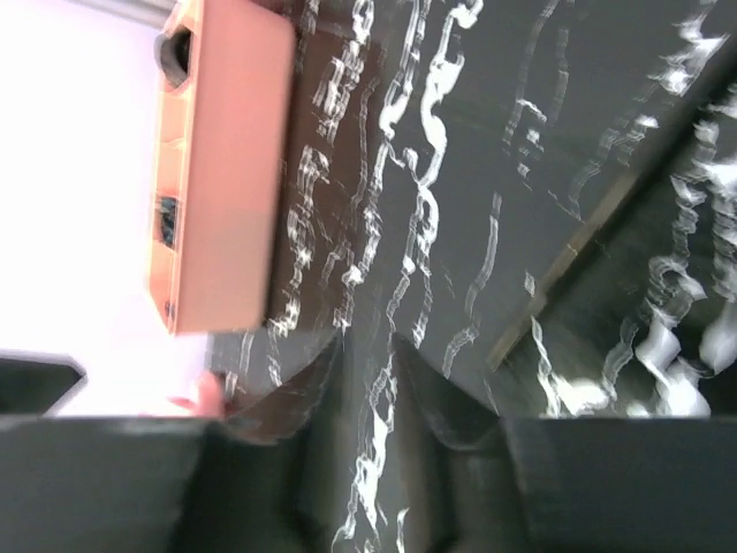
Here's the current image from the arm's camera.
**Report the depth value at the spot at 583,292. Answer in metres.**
Around 0.159 m.

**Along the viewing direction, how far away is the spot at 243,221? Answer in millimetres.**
That's 396 mm.

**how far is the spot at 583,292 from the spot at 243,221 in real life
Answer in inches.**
Approximately 12.1 in.

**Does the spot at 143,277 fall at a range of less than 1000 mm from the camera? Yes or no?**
yes

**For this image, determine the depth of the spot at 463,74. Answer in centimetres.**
It's about 21.6 cm away.

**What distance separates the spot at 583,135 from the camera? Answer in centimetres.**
The depth is 16.1 cm.

